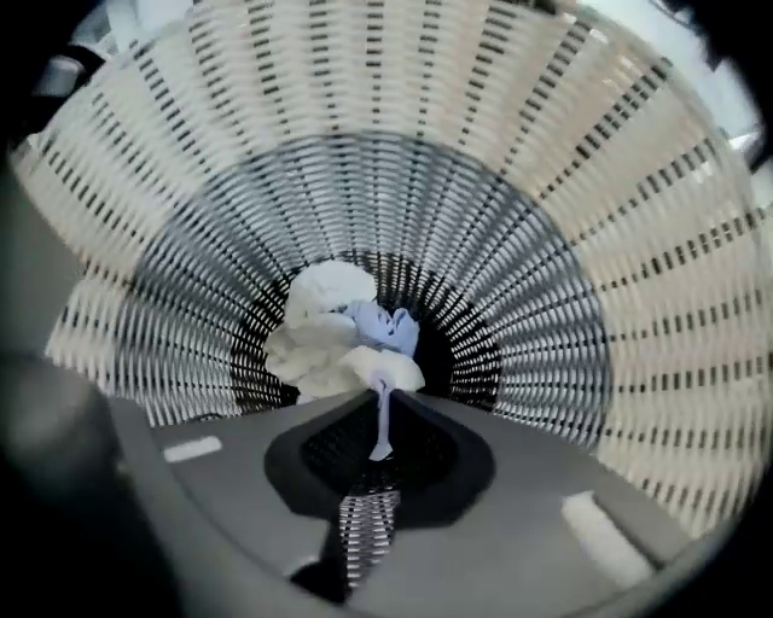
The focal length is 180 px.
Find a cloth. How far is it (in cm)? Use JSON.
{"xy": [382, 331], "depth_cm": 23.8}
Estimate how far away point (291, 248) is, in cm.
21.0
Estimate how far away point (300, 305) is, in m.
0.237
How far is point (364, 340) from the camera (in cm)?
23.8
